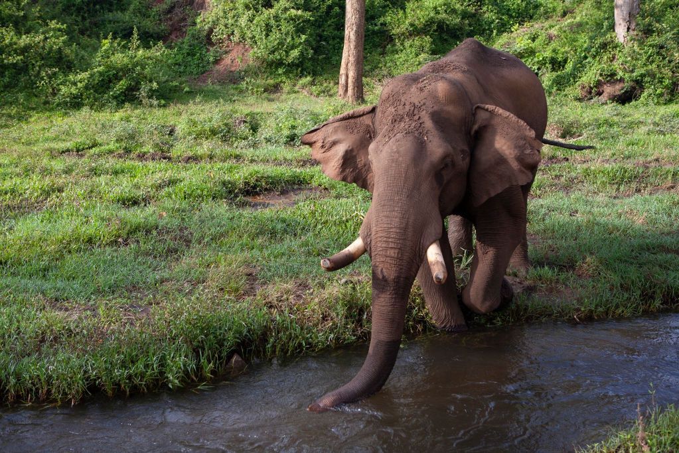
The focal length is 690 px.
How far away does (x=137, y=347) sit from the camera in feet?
17.1

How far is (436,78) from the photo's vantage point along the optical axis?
5129 mm

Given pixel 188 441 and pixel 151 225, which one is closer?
pixel 188 441

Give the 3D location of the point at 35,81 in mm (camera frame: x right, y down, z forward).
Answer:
(-7315, -3498, 16672)

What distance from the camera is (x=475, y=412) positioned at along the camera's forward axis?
4734 mm

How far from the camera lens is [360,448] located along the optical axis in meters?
4.29

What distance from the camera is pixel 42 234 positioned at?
7.30 meters

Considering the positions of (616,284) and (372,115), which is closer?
(372,115)

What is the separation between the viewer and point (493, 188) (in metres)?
4.96

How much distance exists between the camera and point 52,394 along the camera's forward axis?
4.88 meters

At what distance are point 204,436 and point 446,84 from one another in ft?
9.67

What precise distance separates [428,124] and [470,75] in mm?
1252

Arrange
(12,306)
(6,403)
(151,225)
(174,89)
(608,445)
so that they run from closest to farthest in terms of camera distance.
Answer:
1. (608,445)
2. (6,403)
3. (12,306)
4. (151,225)
5. (174,89)

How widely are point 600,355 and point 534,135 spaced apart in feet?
6.59

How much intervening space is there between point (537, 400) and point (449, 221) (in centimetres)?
280

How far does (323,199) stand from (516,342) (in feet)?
13.1

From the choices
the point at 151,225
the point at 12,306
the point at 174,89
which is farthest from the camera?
the point at 174,89

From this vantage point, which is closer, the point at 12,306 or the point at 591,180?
the point at 12,306

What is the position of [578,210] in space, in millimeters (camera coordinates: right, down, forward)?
(3077, -205, 8922)

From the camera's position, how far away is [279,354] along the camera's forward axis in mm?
5676

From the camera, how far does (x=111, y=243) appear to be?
7.39 meters

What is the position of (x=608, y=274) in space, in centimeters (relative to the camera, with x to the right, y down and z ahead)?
(269, 49, 694)

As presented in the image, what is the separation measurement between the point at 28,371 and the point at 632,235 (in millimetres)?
6444
